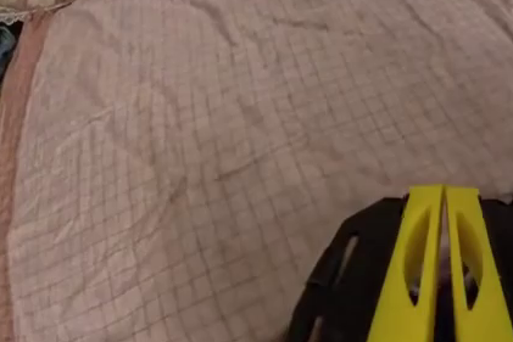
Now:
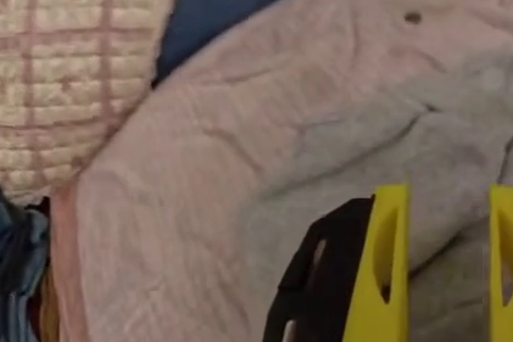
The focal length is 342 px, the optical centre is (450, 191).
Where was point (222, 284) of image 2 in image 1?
[163, 126]
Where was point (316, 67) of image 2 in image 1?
out of view
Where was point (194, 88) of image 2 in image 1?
out of view
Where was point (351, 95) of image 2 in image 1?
[330, 11]
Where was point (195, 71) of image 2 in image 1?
out of view
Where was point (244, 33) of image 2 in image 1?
out of view
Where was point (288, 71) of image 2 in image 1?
out of view
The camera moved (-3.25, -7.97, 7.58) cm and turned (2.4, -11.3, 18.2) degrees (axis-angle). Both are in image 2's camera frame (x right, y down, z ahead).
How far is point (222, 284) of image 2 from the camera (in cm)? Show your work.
In image 1: (163, 126)
Lens distortion: too large to triangulate
Depth: about 39.9 cm
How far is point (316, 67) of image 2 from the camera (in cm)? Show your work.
In image 1: out of view, so can't triangulate
Depth: about 56.5 cm
